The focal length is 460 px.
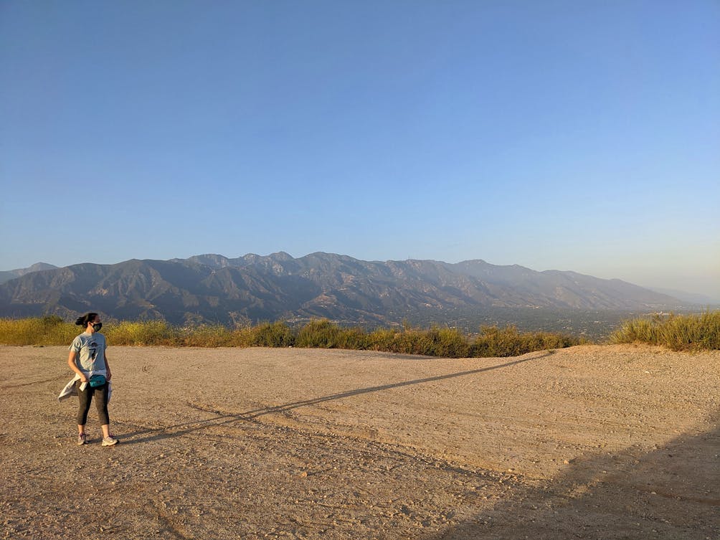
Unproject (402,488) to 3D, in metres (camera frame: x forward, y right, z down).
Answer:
(5.13, 0.48, 2.45)

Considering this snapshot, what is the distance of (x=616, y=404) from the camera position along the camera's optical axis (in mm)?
8602

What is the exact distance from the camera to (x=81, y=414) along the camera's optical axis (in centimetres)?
689

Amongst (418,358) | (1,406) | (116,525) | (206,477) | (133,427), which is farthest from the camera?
(418,358)

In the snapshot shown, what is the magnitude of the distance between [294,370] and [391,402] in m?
4.63

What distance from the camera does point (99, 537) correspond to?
162 inches

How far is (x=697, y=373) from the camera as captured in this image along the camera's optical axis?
10469 millimetres

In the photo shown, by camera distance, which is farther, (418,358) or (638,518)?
(418,358)

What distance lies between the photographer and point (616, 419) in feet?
25.2

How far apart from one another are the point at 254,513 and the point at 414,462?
2.25 m

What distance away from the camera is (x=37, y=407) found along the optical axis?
921 cm

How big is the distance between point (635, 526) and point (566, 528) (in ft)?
2.11

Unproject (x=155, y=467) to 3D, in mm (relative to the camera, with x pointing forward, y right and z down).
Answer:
(5809, -2587, 2501)

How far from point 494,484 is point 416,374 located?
689 centimetres

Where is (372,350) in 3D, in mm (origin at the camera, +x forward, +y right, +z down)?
(18047, 494, 3165)

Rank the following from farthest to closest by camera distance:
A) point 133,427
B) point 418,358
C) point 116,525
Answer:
point 418,358 → point 133,427 → point 116,525

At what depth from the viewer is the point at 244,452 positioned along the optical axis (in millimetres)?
6344

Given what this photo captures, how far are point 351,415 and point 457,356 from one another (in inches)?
379

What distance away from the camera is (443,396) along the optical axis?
31.8 feet

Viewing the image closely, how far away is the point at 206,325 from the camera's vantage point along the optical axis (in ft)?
78.0

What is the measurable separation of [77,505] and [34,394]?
293 inches

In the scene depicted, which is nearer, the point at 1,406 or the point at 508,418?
the point at 508,418

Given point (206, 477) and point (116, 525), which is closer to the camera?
point (116, 525)
